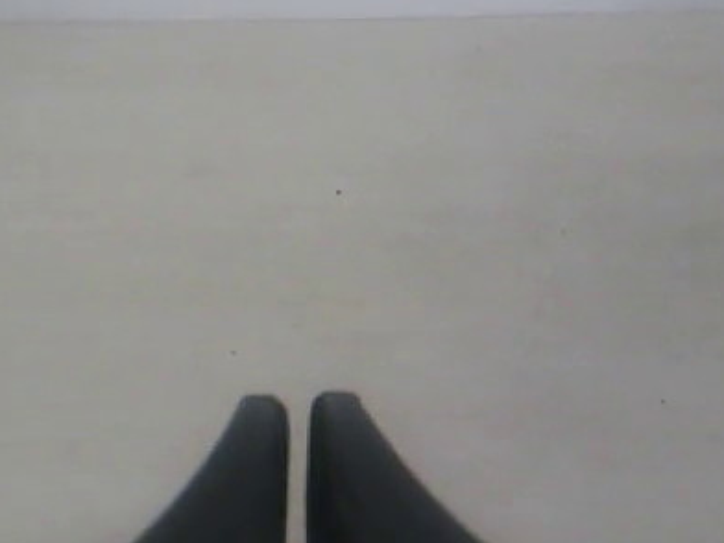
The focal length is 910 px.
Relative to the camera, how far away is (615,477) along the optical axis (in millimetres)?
334

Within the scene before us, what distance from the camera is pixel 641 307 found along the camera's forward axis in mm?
409

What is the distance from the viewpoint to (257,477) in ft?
0.298

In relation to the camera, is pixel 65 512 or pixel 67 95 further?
pixel 67 95

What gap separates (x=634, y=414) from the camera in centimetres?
35.8

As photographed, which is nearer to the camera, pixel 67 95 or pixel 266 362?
pixel 266 362

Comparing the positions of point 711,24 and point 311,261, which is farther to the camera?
point 711,24

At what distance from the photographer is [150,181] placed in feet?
1.611

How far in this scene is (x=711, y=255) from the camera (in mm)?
437

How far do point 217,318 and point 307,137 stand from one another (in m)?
0.165

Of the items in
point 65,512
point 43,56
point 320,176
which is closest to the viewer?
point 65,512

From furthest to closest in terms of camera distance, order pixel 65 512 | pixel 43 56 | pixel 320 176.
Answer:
pixel 43 56 → pixel 320 176 → pixel 65 512

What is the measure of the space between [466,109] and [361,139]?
7.2 cm

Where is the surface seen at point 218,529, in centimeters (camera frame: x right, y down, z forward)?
(-1.3, 2.3, 8.0)

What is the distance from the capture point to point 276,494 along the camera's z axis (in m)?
0.092

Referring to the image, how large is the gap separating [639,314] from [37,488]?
0.843 ft

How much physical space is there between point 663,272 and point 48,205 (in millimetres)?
309

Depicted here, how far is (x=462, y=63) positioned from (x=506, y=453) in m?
0.332

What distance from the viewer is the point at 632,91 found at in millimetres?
568

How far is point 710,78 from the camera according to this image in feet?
1.903

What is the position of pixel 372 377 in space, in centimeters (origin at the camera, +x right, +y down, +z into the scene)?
(0.4, 4.3, 37.3)

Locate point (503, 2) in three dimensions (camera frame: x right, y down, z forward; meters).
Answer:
(0.099, -0.190, 0.649)

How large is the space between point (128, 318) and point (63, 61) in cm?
28.4
